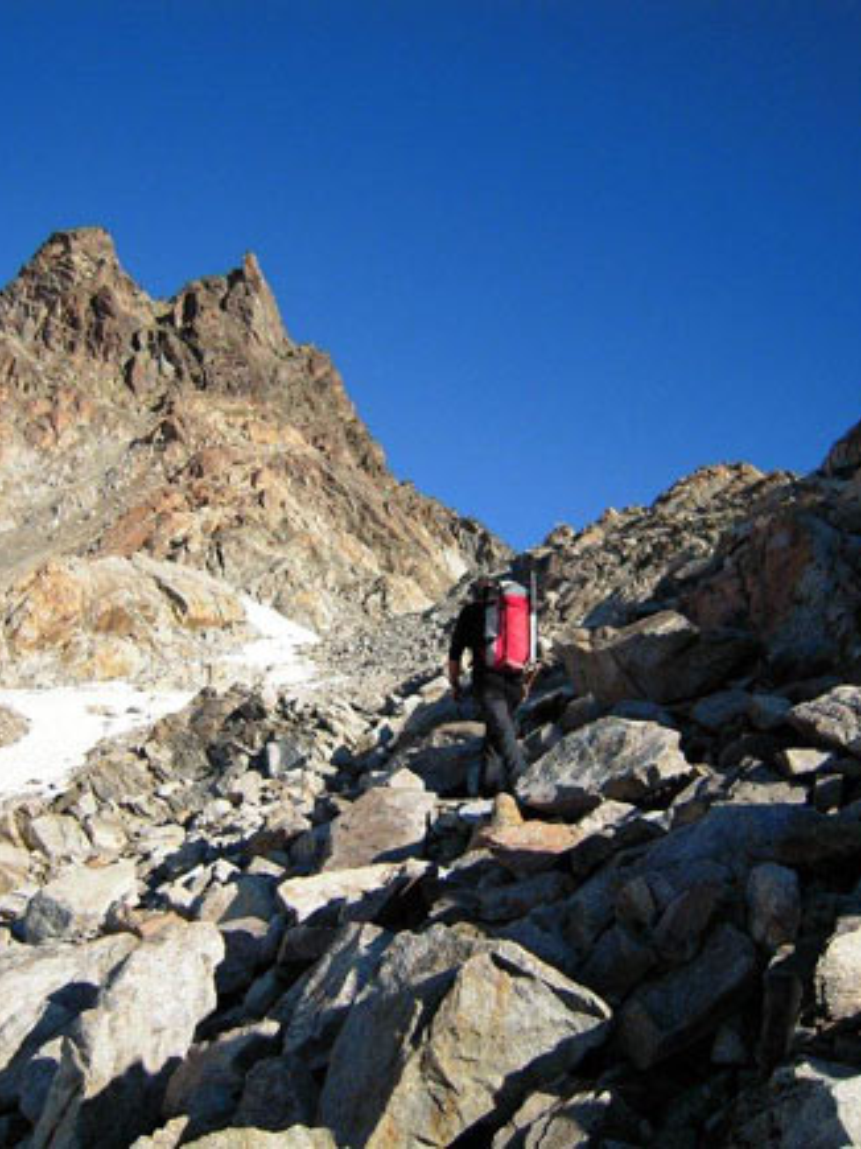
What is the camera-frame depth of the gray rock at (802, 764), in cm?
600.8
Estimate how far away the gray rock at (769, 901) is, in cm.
391.4
